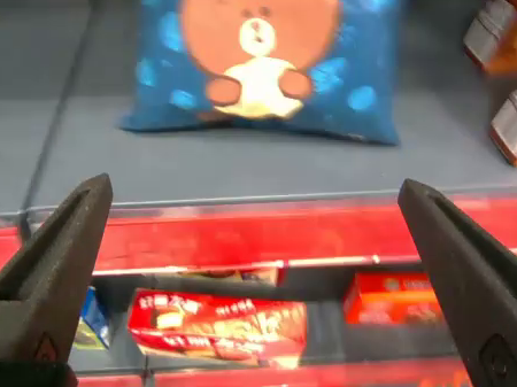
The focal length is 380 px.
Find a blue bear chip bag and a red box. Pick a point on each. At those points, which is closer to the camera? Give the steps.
Blue bear chip bag: at (260, 60), depth ~ 22.6 cm
Red box: at (226, 330), depth ~ 52.8 cm
Depths: 22.6 < 52.8
Closer: blue bear chip bag
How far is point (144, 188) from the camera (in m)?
0.266
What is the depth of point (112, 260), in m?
0.267
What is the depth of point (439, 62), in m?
0.367
